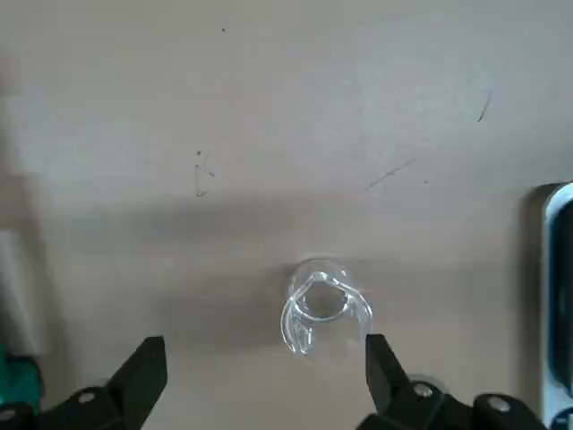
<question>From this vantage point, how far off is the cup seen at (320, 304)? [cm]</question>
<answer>25.1</answer>
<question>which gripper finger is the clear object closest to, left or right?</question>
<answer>the right finger</answer>
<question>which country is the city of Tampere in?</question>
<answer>Finland</answer>
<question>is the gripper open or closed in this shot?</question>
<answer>The gripper is open, with its two black fingers spread apart.</answer>
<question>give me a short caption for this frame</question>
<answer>Clear glass near open gripper fingers</answer>
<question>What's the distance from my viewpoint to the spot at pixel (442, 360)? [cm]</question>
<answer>25.3</answer>
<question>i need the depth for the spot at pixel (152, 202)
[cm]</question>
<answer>24.6</answer>
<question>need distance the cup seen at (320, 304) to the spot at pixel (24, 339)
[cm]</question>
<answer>23.0</answer>
